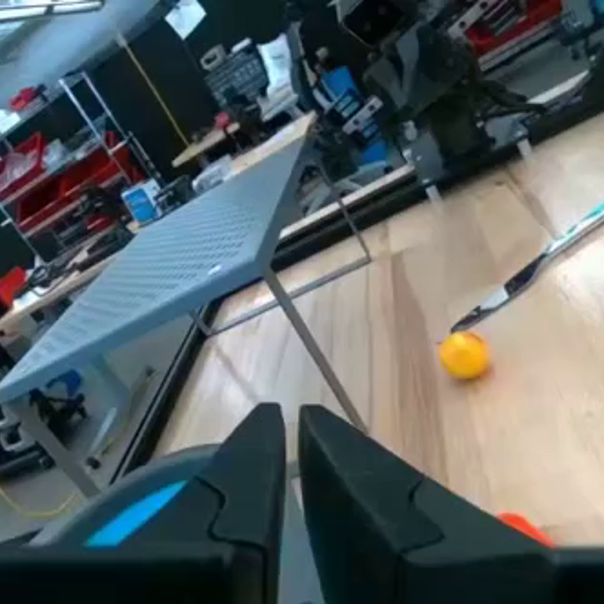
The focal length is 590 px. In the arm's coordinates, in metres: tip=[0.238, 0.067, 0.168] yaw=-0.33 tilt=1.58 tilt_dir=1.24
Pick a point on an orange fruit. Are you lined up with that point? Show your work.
Orange fruit: pixel (461, 348)
Where the gripper would land if lowered straight down: below the picture
Offset right in the picture ≈ 0.070 m
Offset up in the picture ≈ 0.259 m
Picture right, in the arm's axes = (cos(yaw), sin(yaw)) = (cos(-0.33), sin(-0.33)) = (0.946, -0.324)
Picture up, in the arm's axes = (-sin(yaw), cos(yaw)) = (0.324, 0.946)
Move = offset right × picture right + offset up × picture up = 0.070 × (0.946, -0.324) + 0.259 × (0.324, 0.946) = (0.150, 0.222) m
Goal = tip + move = (0.238, 0.067) + (0.150, 0.222) = (0.388, 0.289) m
Length of the move = √(0.150² + 0.222²) = 0.268 m
Lined up (within 0.02 m)? 0.268 ≥ 0.02, so no
